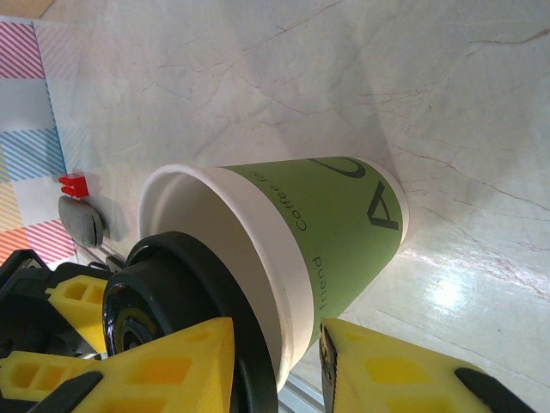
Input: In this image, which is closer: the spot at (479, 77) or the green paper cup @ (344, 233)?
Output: the green paper cup @ (344, 233)
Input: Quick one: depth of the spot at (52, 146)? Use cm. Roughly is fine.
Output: 64 centimeters
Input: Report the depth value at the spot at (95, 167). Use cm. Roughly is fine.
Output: 49 centimeters
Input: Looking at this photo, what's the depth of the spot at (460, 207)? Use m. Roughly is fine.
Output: 0.15 meters
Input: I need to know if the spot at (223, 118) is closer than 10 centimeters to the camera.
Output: no
